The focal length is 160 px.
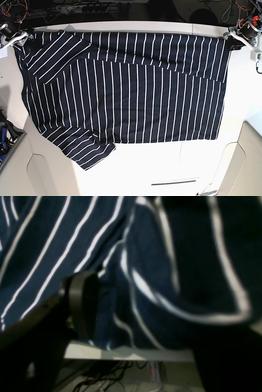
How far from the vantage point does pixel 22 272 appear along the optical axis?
0.538 ft

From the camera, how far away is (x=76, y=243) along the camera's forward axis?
135 mm

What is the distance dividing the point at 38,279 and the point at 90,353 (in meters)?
0.086

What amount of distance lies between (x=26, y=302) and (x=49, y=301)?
10.2cm

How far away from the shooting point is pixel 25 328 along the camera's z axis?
0.063 m

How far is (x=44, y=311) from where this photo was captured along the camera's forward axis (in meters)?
0.074

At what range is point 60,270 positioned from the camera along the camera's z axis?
143mm

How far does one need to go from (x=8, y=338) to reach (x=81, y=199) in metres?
0.123

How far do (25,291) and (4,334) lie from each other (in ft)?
0.392

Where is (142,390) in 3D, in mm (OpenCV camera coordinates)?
(61, 516, 876)

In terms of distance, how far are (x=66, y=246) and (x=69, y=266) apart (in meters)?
0.018

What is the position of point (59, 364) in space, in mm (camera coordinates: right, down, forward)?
(-35, 35, 80)

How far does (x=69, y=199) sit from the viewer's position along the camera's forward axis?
139mm

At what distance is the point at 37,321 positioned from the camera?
6.7 centimetres

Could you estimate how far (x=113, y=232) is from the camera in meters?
0.120

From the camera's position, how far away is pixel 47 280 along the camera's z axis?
0.491 ft

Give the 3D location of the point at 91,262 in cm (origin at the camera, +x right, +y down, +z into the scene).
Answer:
(-3.1, -2.4, 12.9)

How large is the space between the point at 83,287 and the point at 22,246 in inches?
4.61
